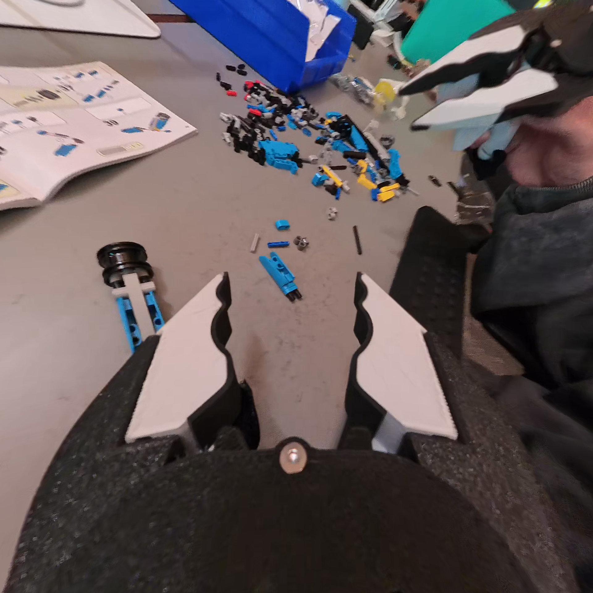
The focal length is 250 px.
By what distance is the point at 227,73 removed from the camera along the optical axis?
1.283 ft

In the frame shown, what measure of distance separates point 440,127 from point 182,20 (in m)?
0.485

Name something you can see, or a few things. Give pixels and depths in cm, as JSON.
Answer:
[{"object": "black rod", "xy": [357, 239], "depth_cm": 32.2}, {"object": "thin blue bar", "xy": [278, 244], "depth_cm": 26.2}, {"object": "small blue block", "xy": [282, 225], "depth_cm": 27.3}, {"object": "grey stick", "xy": [254, 242], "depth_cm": 25.1}, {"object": "open booklet", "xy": [73, 128], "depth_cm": 21.9}, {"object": "blue bin", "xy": [276, 41], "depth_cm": 38.8}]

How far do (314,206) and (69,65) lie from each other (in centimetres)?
30.2

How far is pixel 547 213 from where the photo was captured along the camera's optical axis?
26.8 cm

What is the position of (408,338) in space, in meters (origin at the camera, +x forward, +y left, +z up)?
(0.087, -0.039, -0.015)

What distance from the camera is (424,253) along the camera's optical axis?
0.343 m

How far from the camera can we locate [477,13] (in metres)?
0.887

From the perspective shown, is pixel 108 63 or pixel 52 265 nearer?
pixel 52 265

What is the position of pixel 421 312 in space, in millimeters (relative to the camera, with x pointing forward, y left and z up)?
(280, -141, -18)

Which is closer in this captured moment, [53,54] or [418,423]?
[418,423]

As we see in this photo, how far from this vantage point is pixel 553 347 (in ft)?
1.017

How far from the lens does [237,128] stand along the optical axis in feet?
1.073

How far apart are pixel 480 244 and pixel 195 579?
21.46 inches

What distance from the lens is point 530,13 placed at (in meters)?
0.207

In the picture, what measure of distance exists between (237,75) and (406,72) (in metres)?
0.872

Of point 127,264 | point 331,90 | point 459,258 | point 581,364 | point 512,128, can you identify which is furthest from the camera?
point 331,90

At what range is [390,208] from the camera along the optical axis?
0.404m
